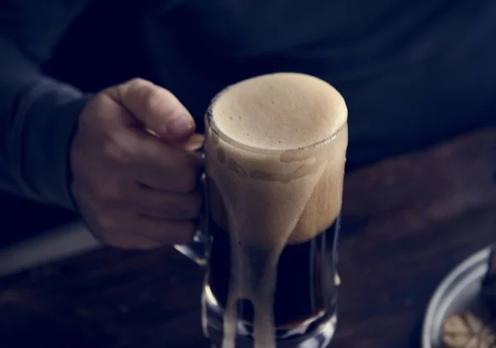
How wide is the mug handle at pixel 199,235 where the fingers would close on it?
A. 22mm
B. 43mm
A
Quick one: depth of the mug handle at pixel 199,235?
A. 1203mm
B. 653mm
B
